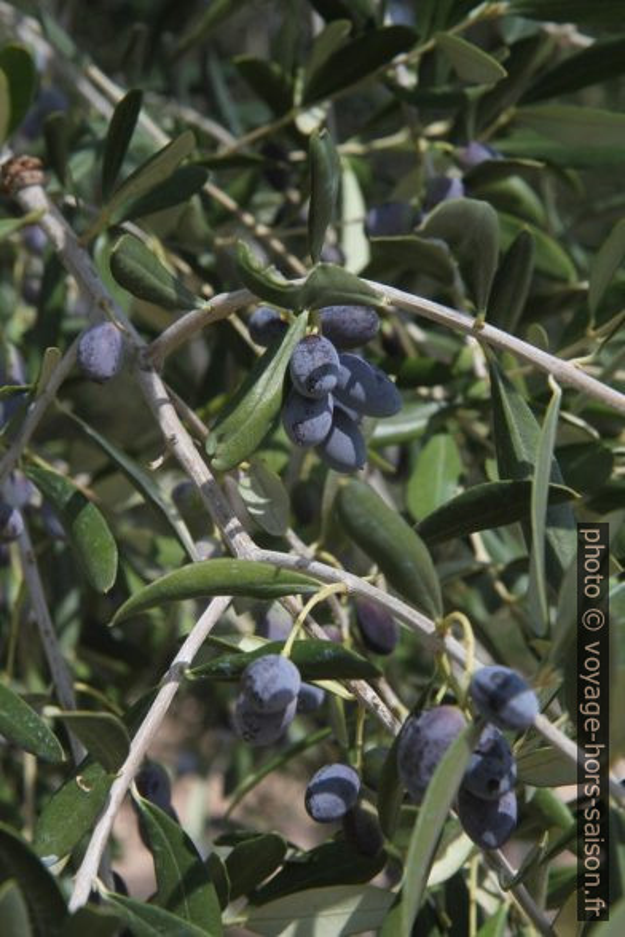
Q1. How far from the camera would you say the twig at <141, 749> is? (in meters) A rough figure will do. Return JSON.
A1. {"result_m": 0.48}

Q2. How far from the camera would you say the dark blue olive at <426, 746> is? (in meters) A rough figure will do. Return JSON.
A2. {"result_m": 0.46}

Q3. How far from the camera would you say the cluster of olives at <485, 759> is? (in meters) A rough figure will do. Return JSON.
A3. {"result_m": 0.46}

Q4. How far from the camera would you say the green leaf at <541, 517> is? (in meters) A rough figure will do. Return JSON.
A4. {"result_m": 0.45}

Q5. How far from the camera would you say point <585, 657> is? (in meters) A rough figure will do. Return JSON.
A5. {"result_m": 0.48}

